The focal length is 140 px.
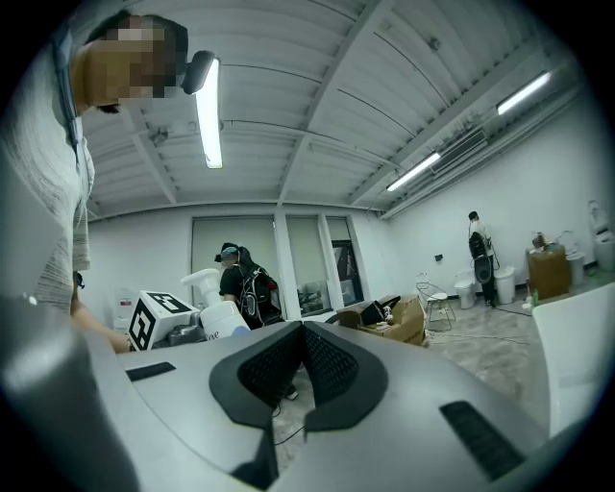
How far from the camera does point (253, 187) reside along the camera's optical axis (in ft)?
8.023

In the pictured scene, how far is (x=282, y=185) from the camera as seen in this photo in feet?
7.890

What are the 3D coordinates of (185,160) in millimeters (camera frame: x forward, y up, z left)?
(1484, 1243, 1655)

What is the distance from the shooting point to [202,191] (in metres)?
2.180

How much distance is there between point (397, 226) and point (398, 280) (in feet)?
5.128

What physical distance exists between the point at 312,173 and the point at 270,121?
46.74 inches

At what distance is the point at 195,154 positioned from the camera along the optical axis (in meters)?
1.448

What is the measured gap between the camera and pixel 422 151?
1.889 m

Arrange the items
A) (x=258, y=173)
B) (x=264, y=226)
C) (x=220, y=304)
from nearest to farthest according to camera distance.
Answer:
(x=220, y=304) < (x=258, y=173) < (x=264, y=226)

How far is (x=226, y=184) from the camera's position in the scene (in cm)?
221.0

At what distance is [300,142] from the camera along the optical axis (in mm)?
1550

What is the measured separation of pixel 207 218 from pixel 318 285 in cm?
257.3

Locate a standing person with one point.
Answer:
(240,283)

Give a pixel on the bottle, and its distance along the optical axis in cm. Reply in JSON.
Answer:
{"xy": [216, 321], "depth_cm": 13.6}

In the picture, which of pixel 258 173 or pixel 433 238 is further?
pixel 433 238

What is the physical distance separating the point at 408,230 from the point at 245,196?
412.8cm

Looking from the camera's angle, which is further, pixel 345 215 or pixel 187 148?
pixel 345 215

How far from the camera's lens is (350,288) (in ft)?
10.762

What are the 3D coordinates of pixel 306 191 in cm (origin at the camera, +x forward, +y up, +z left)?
(288.0, 121.0, -3.7)
